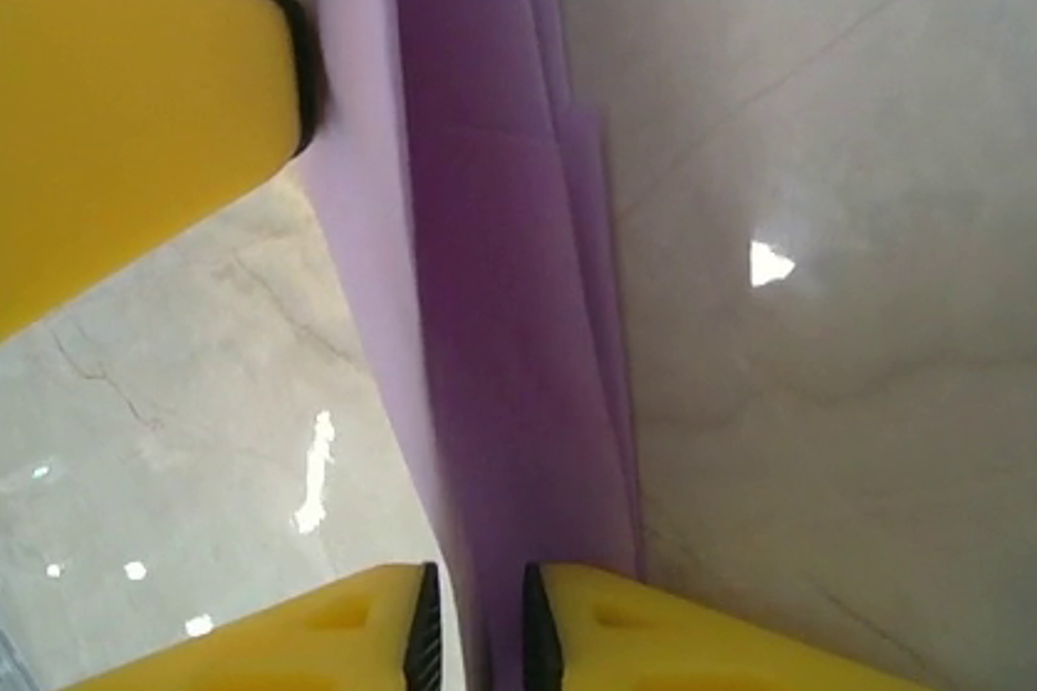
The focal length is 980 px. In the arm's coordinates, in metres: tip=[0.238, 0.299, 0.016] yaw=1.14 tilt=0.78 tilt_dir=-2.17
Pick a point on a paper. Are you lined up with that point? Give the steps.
Paper: at (473, 219)
Where the gripper would land if lowered vertically: (483, 611)
Error right in the image ≈ -0.004 m
Error up in the image ≈ 0.038 m
Image right, in the arm's axes = (cos(yaw), sin(yaw)) = (cos(1.14), sin(1.14)) = (0.418, 0.909)
Image up, in the arm's axes = (-sin(yaw), cos(yaw)) = (-0.909, 0.418)
Move = error right × image right + error up × image up = -0.004 × (0.418, 0.909) + 0.038 × (-0.909, 0.418) = (-0.036, 0.012) m
Target = tip + move = (0.238, 0.299) + (-0.036, 0.012) = (0.202, 0.311) m
Distance to move = √((-0.036)² + 0.012²) = 0.038 m
Lined up (within 0.02 m)? 0.038 ≥ 0.02, so no
